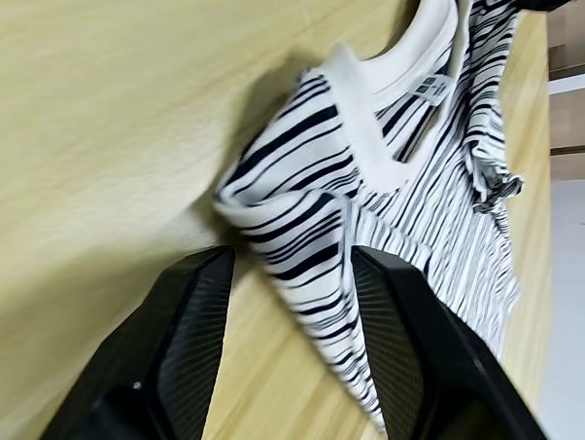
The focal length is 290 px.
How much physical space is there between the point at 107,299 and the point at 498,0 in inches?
11.92

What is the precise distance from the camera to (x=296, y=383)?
0.129 metres

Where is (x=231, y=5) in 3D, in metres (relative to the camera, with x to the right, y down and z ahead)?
(-0.020, -0.070, 0.101)

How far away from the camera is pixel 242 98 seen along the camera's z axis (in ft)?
0.338

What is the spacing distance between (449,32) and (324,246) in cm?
15.9

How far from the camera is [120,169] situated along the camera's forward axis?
0.261 feet

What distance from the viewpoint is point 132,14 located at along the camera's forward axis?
8.1cm

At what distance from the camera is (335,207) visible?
108mm

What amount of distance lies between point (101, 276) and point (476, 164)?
0.847ft

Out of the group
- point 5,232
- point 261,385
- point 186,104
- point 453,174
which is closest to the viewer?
point 5,232

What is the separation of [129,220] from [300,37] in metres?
0.095

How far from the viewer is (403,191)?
0.168 m

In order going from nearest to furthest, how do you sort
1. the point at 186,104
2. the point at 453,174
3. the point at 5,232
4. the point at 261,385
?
the point at 5,232
the point at 186,104
the point at 261,385
the point at 453,174

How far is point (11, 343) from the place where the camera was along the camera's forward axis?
0.216ft

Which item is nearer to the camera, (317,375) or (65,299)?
(65,299)

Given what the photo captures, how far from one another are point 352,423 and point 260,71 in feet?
0.588

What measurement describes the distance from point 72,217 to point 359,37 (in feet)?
0.464

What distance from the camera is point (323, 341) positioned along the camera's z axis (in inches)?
5.08

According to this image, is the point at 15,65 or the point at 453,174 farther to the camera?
the point at 453,174

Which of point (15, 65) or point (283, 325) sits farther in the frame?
point (283, 325)

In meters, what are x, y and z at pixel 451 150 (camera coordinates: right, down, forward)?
(0.113, -0.049, 0.211)

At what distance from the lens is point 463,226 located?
231mm

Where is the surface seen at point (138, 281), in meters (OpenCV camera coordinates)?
(-0.043, 0.017, 0.083)
